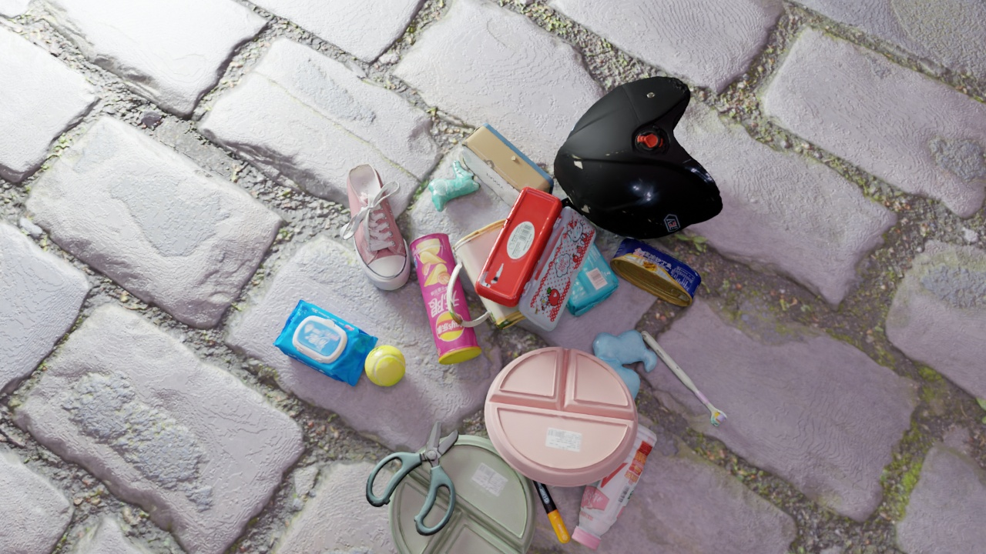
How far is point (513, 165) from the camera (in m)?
1.20
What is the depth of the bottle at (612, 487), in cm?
107.4
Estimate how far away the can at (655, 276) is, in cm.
117.6
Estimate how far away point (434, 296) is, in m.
1.13
